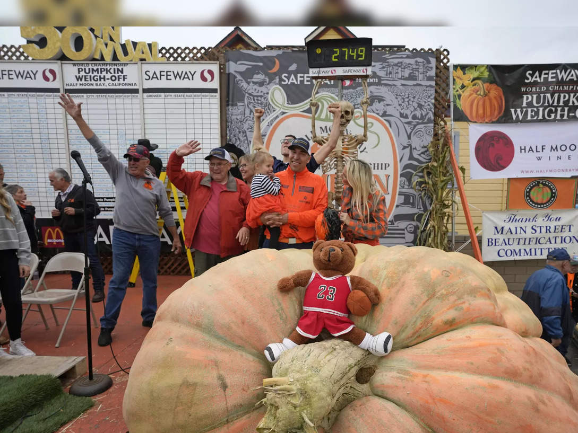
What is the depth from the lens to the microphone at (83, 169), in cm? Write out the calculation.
Opposite edges: (73, 150), (90, 185)
Real size parallel to the image plane ≈ 30.8 cm
Apparent size = √((90 - 73)² + (185 - 150)²) = 39 px
Focal length ≈ 370 px
Distance = focal length · real size / apparent size = 370 · 30.8 / 39 = 292.2 cm
